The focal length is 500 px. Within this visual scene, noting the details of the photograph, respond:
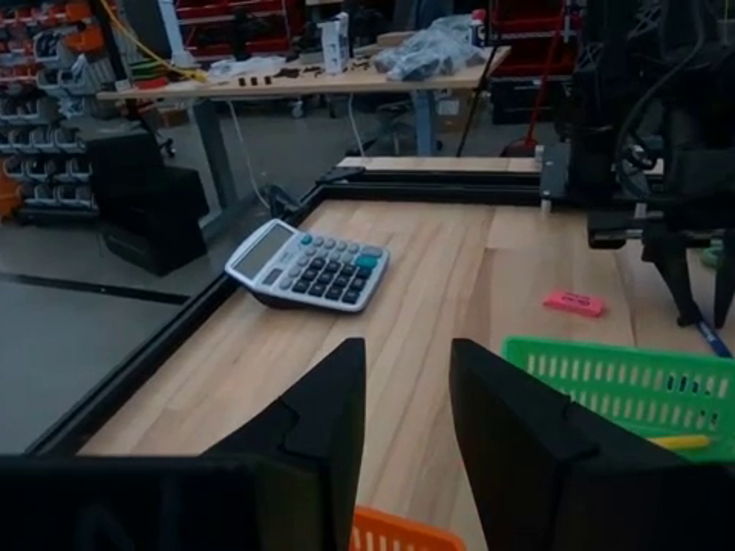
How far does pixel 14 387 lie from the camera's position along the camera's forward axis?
1767 millimetres

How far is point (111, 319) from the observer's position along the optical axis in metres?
2.08

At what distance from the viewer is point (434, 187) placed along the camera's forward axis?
674mm

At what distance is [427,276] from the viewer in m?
0.51

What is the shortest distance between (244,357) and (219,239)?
2285 mm

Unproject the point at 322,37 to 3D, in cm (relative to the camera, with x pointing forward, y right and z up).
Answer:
(206.4, -18.7, 99.0)

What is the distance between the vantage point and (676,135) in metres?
0.41

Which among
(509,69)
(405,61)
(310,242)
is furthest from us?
(509,69)

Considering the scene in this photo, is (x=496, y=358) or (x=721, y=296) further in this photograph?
(x=721, y=296)

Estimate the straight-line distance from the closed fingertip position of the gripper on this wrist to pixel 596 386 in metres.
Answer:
0.26

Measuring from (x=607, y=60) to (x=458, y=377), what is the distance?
0.52m

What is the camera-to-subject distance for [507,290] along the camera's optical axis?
476 mm

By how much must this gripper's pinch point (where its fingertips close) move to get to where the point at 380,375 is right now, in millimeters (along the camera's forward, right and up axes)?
(283, 0, -59)

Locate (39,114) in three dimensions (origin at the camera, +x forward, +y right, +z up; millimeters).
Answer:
(2596, -1724, 848)

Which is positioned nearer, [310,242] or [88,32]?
[310,242]

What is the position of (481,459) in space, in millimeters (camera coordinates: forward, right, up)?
(84, 20, -32)

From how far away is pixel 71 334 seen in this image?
2022mm

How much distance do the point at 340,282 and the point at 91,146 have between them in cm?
196.2

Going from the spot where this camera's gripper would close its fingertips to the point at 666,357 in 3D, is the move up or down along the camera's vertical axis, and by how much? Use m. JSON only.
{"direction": "down", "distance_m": 0.030}

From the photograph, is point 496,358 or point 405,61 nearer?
point 496,358

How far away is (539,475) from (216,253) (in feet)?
8.29

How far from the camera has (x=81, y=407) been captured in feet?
1.24

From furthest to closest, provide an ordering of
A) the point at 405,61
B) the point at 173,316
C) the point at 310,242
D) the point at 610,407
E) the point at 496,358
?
the point at 405,61 → the point at 310,242 → the point at 173,316 → the point at 610,407 → the point at 496,358

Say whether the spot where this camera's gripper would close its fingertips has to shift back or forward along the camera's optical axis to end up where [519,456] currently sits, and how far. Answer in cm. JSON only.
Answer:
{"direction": "back", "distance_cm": 4.0}

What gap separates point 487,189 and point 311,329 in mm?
334

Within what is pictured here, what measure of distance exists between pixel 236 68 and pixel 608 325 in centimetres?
237.2

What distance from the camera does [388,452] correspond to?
0.33 m
